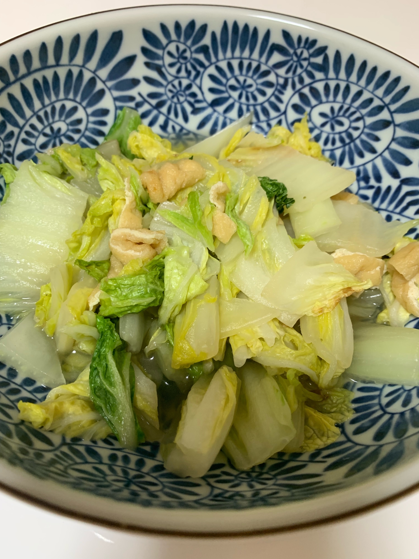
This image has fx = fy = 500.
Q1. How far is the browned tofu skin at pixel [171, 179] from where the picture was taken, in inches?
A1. 8.1 in

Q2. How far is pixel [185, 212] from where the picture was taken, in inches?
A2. 8.0 in

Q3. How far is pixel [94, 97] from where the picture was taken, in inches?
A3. 10.1 in

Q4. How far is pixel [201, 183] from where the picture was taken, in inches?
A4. 8.5 in

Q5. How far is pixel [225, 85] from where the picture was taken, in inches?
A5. 10.6 in

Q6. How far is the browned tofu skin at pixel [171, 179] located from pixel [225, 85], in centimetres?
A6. 9.2 cm

